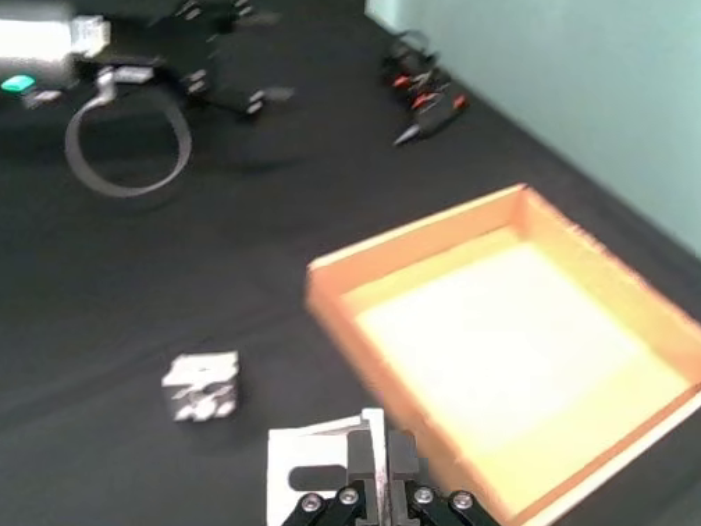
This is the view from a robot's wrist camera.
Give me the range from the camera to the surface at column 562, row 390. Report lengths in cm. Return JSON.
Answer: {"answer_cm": 36}
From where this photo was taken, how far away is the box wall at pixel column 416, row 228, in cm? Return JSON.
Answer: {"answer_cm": 40}
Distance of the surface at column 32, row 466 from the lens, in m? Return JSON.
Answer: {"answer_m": 0.29}
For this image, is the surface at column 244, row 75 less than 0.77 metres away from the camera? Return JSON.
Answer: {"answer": true}
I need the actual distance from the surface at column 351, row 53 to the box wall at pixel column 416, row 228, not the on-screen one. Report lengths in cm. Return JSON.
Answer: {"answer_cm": 36}
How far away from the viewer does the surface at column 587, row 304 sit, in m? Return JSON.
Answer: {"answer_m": 0.42}
